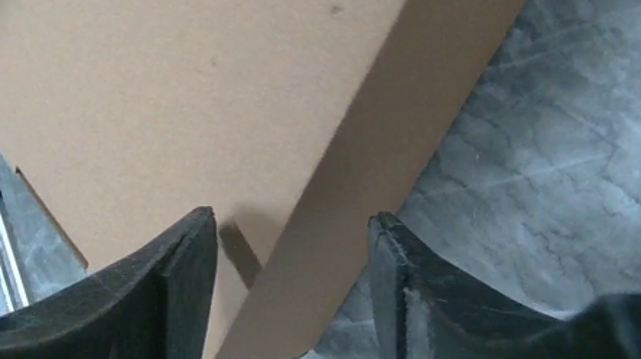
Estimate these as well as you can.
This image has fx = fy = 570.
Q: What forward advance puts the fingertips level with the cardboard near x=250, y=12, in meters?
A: About 0.041 m.
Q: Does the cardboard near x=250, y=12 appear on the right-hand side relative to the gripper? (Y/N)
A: N
